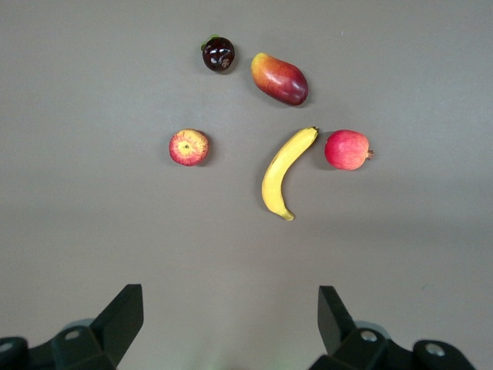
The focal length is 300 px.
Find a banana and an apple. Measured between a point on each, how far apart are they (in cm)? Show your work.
Banana: pixel (302, 140), depth ≈ 56.3 cm
Apple: pixel (189, 144), depth ≈ 55.7 cm
Difference in the image plane ≈ 21.2 cm
Depth difference = 56.3 − 55.7 = 0.6 cm
Straight-line distance = √(difference in the image plane² + depth difference²) = √(21.2² + 0.6²) = 21.2 cm
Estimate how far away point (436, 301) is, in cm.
62.6
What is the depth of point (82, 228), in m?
0.673
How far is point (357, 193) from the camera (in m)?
0.605
